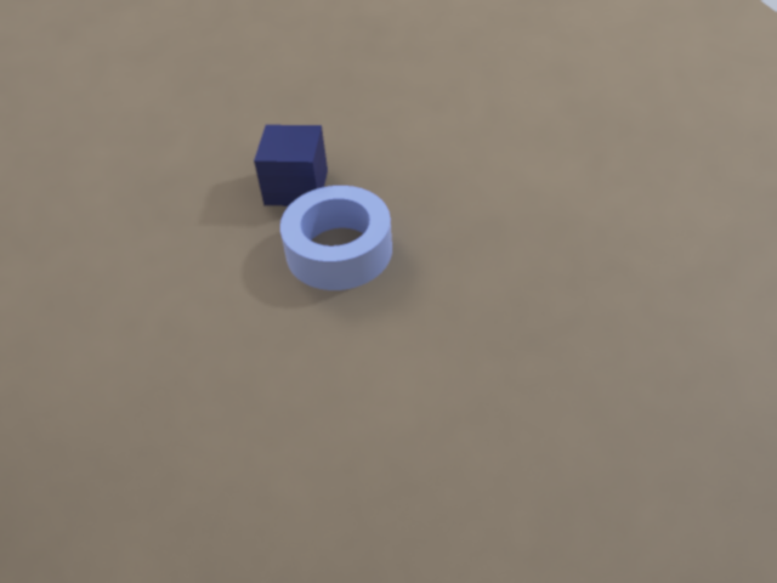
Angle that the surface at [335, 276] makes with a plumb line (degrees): 0
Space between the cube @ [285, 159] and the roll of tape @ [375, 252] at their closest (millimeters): 9
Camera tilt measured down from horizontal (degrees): 48
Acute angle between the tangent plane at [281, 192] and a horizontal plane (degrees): 90
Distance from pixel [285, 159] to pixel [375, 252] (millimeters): 68
